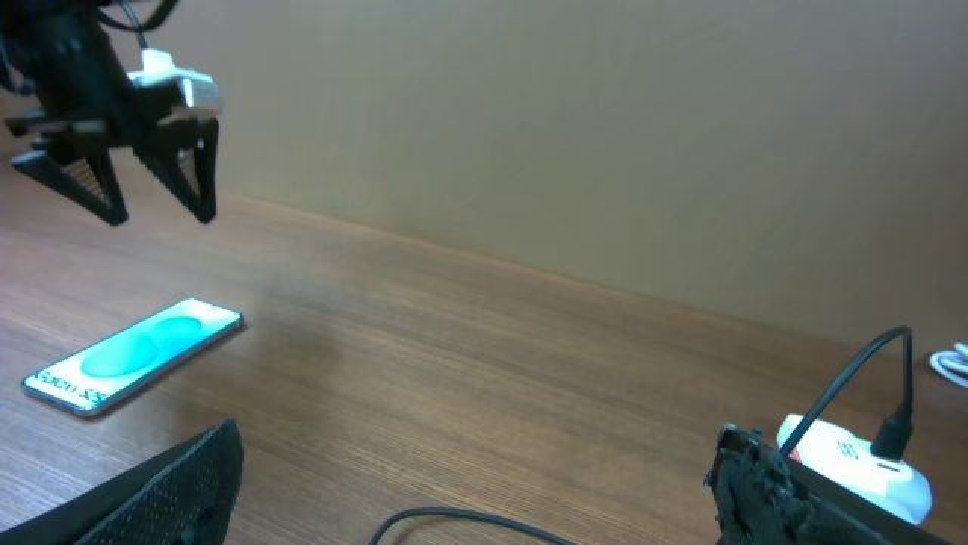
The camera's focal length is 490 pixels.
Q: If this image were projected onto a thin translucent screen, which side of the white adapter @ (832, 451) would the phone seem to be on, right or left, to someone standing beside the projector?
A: left
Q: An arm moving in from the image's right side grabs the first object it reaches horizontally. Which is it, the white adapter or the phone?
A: the white adapter
